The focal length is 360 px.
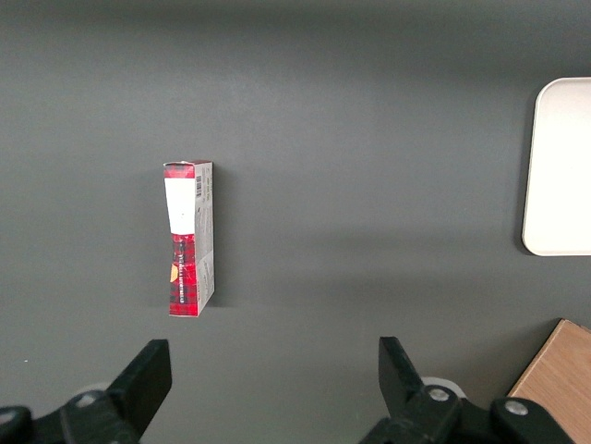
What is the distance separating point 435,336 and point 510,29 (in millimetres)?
466

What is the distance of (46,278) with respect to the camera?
0.549m

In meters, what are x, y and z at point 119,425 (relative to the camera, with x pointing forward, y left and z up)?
(0.085, 0.043, -0.047)

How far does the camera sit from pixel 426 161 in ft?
1.727

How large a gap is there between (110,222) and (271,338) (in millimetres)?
305

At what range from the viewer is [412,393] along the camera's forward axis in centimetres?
10.2

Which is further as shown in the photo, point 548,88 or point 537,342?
point 537,342

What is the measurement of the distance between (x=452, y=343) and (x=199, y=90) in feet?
1.812

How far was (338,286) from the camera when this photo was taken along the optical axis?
0.561m

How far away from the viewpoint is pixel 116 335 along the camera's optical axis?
0.569m

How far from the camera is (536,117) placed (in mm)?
516

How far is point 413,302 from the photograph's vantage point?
1.860ft

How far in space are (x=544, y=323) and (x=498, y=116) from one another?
13.38 inches

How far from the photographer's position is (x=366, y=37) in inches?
19.50

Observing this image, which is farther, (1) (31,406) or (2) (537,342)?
(1) (31,406)

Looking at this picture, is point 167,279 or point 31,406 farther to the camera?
point 31,406

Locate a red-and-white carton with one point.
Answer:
(189,238)

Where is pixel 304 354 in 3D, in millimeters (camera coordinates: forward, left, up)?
(580, -10, -207)
